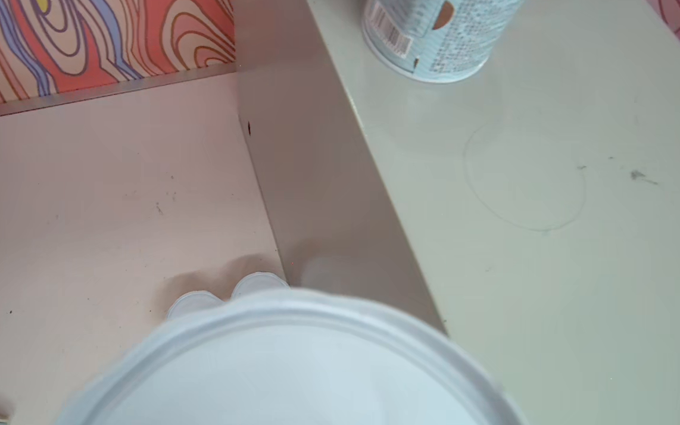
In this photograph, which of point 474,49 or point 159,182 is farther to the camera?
point 159,182

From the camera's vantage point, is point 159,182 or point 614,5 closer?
point 614,5

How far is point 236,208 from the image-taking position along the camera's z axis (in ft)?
1.83

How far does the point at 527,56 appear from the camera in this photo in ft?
0.84

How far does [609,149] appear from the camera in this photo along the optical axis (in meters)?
0.23

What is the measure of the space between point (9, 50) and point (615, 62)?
2.281 ft

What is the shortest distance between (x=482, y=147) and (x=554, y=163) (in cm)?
3.7

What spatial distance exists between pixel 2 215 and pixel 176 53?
349mm

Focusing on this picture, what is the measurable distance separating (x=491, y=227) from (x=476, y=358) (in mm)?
59

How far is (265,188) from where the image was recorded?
53.5 cm

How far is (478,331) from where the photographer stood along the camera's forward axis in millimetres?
176

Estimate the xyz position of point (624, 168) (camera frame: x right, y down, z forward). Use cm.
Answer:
(14.1, -1.9, 23.1)

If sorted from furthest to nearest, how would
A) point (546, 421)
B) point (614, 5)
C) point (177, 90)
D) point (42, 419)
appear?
point (177, 90)
point (42, 419)
point (614, 5)
point (546, 421)

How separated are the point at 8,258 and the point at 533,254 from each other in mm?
589

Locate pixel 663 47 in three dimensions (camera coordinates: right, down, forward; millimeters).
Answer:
(187, -89, 278)

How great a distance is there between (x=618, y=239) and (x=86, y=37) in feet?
2.18

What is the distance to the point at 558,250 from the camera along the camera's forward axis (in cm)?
20.2

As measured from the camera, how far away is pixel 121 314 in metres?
0.46

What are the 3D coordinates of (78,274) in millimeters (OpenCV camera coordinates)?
(-343, 76, 473)

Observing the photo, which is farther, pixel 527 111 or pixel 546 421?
pixel 527 111

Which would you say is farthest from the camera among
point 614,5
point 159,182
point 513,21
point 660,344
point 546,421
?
point 159,182

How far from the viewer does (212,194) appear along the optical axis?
22.11 inches

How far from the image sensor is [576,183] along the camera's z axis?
0.22 meters
